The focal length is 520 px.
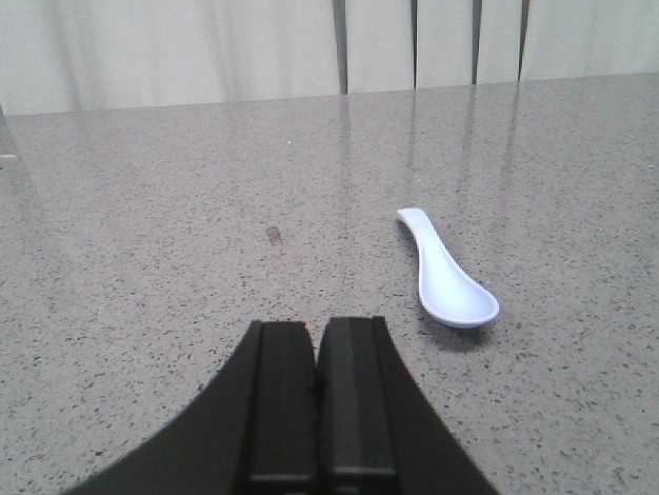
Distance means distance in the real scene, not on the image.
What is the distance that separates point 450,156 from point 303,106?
0.26 m

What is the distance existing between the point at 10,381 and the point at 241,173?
27.5 cm

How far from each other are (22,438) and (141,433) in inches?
2.05

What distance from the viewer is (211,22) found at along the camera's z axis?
694mm

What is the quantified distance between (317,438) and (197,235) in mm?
322

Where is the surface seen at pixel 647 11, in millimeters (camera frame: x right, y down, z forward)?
(421, -313, 684)

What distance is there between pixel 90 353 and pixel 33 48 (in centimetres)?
60.0

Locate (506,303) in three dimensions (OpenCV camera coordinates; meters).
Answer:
(0.098, 0.031, 0.293)

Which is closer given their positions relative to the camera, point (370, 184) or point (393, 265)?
point (393, 265)

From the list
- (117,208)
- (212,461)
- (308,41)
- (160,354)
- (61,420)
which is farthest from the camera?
(308,41)

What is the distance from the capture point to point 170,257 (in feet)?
1.17

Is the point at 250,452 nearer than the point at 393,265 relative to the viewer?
Yes

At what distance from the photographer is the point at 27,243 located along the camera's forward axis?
38.5cm

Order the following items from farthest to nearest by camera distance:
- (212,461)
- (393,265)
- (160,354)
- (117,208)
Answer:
(117,208) → (393,265) → (160,354) → (212,461)

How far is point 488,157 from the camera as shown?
0.48 metres

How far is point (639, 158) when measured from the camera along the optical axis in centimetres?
46.0

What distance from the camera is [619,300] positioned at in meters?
0.29

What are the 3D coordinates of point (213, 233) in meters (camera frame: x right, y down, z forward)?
(-0.086, -0.011, 0.382)

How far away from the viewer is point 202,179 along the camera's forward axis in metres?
0.48

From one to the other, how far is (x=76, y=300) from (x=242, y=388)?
0.27 meters

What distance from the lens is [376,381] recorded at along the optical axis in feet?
0.29

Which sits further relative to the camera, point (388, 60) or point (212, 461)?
point (388, 60)

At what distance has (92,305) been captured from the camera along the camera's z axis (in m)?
0.31
